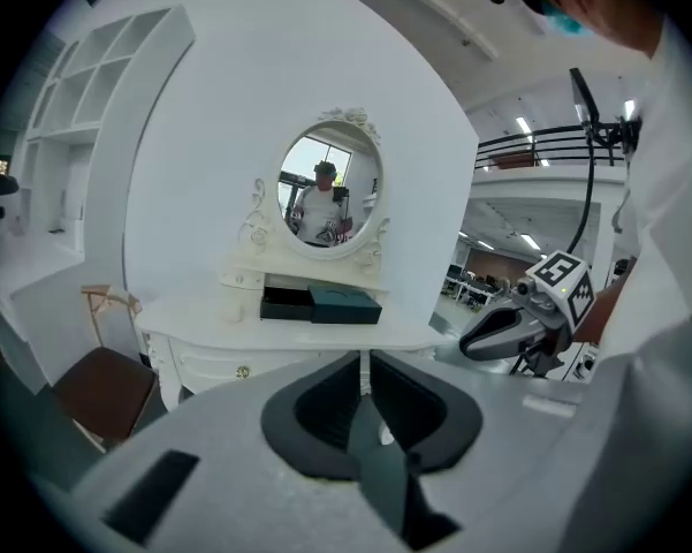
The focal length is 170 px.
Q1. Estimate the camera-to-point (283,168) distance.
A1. roughly 654 mm

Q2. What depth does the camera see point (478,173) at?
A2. roughly 2478 mm

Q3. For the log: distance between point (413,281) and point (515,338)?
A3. roughly 936 mm

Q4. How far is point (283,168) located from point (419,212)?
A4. roughly 740 mm

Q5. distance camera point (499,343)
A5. roughly 158 mm

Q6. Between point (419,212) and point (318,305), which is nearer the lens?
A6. point (318,305)

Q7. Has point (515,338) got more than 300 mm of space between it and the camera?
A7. no

